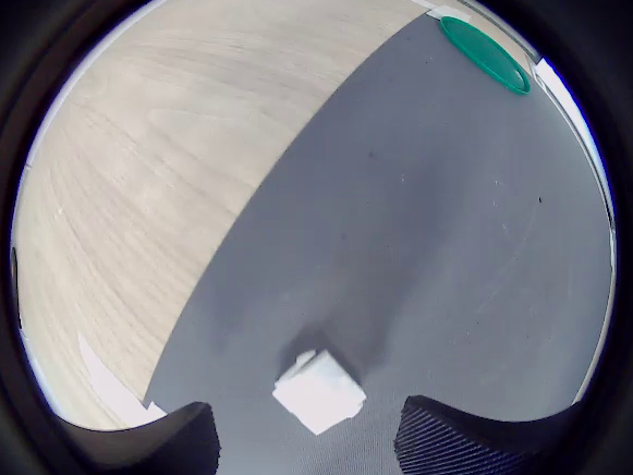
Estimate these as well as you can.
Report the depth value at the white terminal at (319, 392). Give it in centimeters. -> That's 9.4 centimeters.
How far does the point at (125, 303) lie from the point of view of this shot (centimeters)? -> Roughly 10.6 centimeters.
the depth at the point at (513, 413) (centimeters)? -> I'd say 10.2 centimeters.
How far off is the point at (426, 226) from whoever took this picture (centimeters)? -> It's about 11.4 centimeters away.
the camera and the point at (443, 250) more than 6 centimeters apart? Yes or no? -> Yes.
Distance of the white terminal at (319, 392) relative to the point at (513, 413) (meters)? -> approx 0.126 meters
